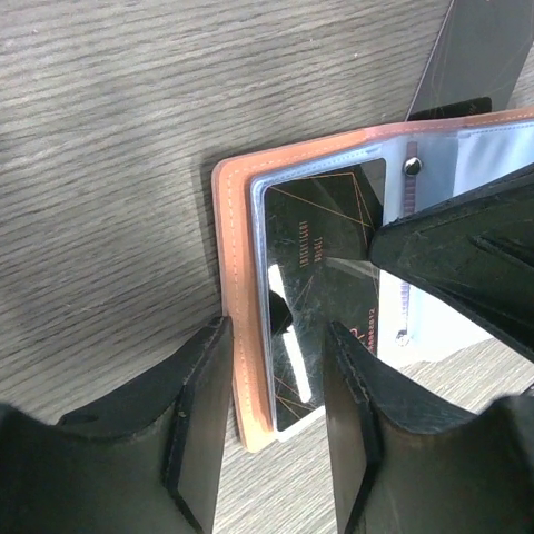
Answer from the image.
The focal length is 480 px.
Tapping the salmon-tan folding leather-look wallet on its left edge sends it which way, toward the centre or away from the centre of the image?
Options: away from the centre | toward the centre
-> away from the centre
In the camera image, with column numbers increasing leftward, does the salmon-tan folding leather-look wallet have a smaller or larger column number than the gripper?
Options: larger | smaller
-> smaller
